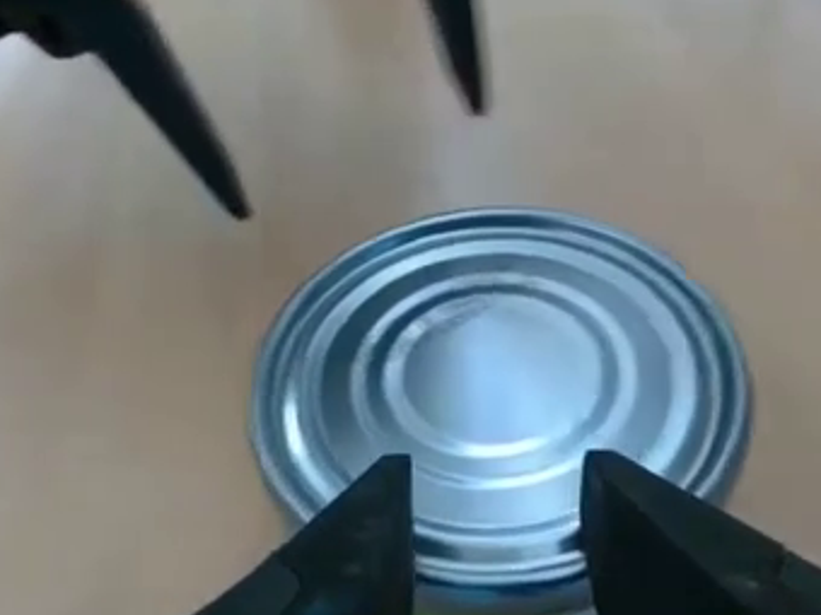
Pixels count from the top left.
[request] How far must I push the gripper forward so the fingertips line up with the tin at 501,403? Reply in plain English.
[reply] Approximately 25 mm.
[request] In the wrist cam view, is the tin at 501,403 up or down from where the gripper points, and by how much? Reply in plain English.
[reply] About 4 mm up.
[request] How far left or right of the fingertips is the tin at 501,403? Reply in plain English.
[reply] From here, 3 mm to the right.
